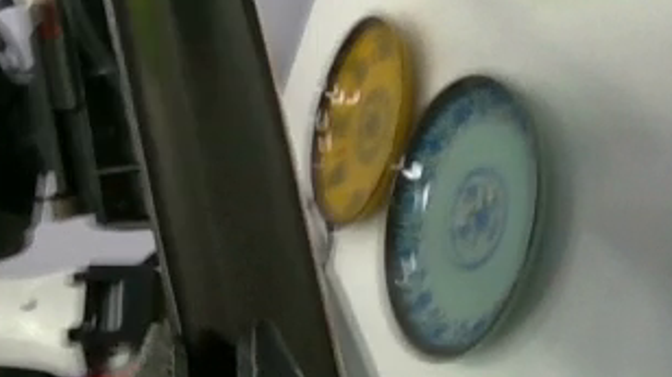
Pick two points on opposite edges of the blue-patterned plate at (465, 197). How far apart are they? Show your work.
Physical span ≈ 14.6 cm
Edge pixels: (447, 355), (478, 76)
Span in pixels = √((478 - 447)² + (355 - 76)²) = 281 px
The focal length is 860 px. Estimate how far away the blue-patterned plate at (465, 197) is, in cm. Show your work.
Depth = focal length × physical span / span in pixels = 860 × 14.6 / 281 = 44.7 cm
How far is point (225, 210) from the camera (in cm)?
16.2
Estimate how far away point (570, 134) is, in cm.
38.5
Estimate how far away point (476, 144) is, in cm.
45.2
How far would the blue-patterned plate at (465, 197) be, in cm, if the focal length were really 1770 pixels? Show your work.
Depth = focal length × physical span / span in pixels = 1770 × 14.6 / 281 = 92.0 cm
